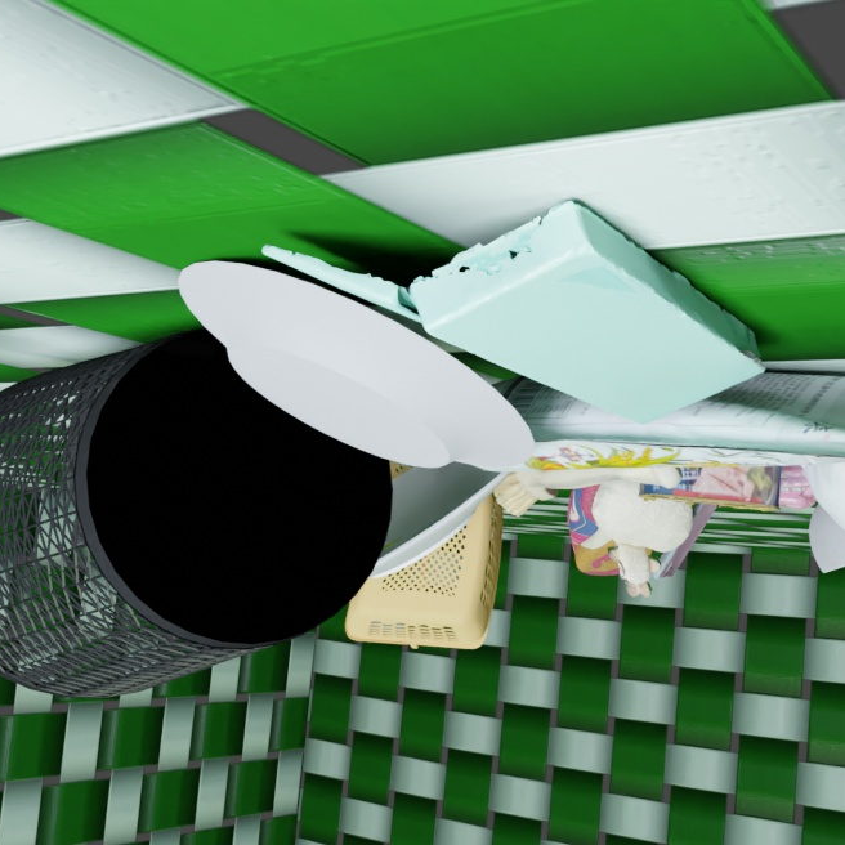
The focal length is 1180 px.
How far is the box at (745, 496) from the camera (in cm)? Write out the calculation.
Endpoints: (660, 561), (813, 493)
Actual size ≈ 14.3 cm
Apparent size = √((813 - 660)² + (561 - 493)²) = 167 px
Distance = focal length · actual size / apparent size = 1180 · 14.3 / 167 = 101.0 cm
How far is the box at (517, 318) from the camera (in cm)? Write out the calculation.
Endpoints: (265, 249), (762, 371)
Actual size ≈ 20.3 cm
Apparent size = √((762 - 265)² + (371 - 249)²) = 512 px
Distance = focal length · actual size / apparent size = 1180 · 20.3 / 512 = 46.8 cm
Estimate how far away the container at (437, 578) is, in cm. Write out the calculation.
Endpoints: (480, 487), (479, 647)
Actual size ≈ 14.0 cm
Apparent size = √((480 - 479)² + (647 - 487)²) = 160 px
Distance = focal length · actual size / apparent size = 1180 · 14.0 / 160 = 103.2 cm
